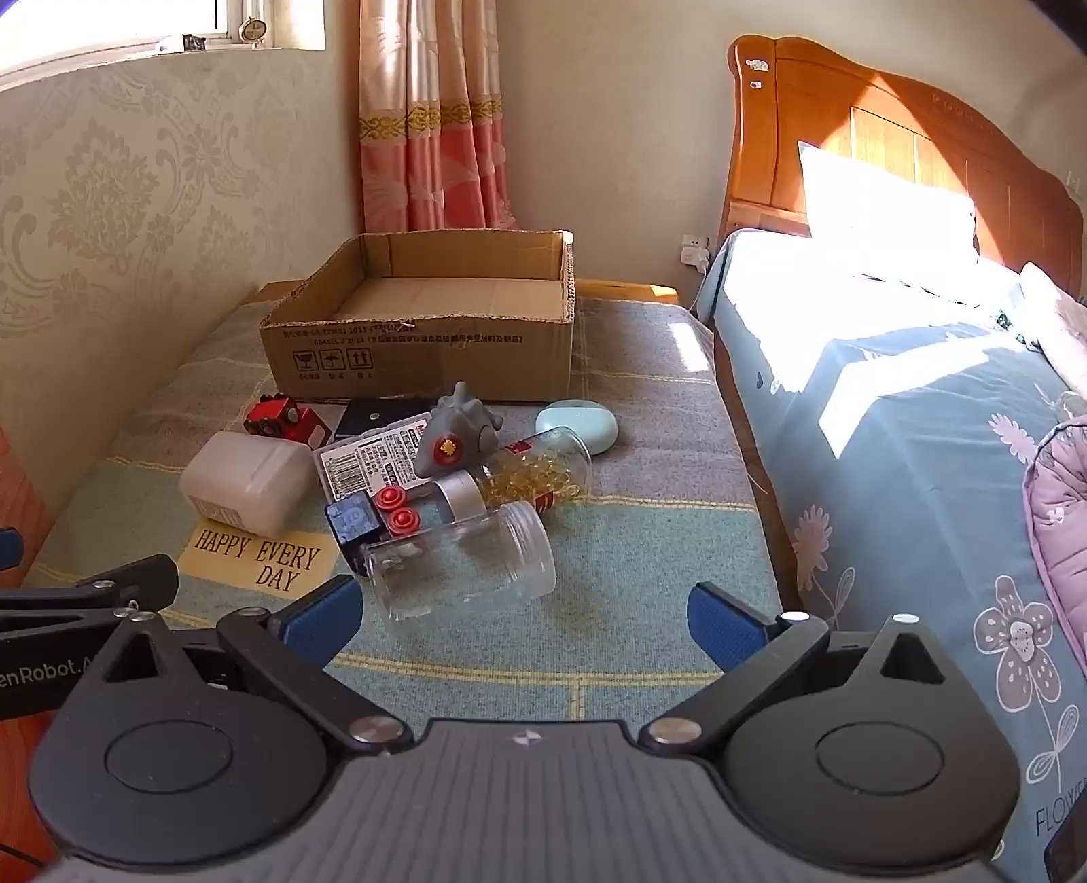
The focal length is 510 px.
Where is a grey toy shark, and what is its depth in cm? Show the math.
Pixel: (456, 439)
Edges: (417, 475), (486, 407)
Apparent size = √((486 − 417)² + (475 − 407)²) = 97 px
True size ≈ 5.9 cm
Depth = focal length × true size / apparent size = 510 × 5.9 / 97 = 31.0 cm
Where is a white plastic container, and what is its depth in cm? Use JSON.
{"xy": [249, 485], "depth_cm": 28.2}
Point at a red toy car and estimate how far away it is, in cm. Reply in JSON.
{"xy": [282, 422], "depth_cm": 31.6}
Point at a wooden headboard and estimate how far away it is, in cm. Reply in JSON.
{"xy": [883, 135], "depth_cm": 98.5}
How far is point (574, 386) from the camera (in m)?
0.43
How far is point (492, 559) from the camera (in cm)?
25.2
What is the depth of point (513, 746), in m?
0.05
